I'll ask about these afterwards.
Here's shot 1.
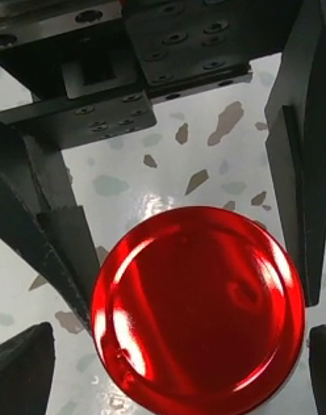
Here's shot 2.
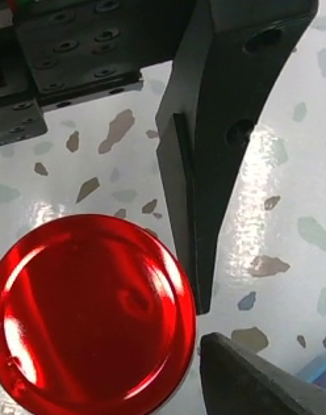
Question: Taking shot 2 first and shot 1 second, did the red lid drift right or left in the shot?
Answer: right

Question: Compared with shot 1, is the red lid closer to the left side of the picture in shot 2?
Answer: yes

